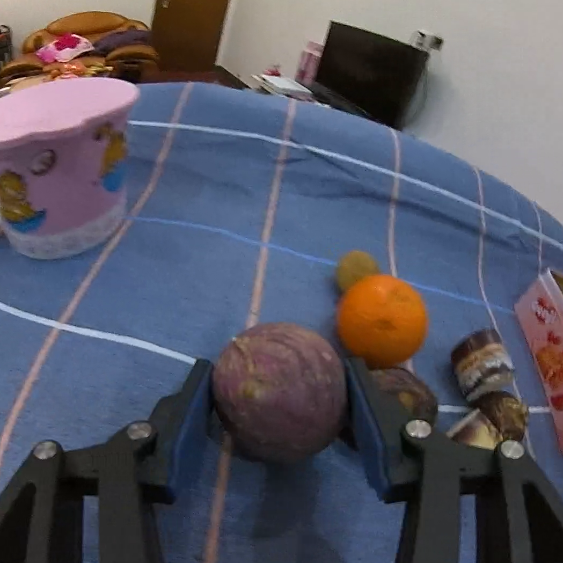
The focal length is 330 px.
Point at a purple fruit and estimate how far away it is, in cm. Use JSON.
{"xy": [280, 393], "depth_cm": 8.9}
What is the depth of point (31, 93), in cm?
12.7
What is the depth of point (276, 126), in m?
0.231
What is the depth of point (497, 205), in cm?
24.9
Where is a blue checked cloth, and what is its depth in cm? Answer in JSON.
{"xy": [372, 197], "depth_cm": 23.6}
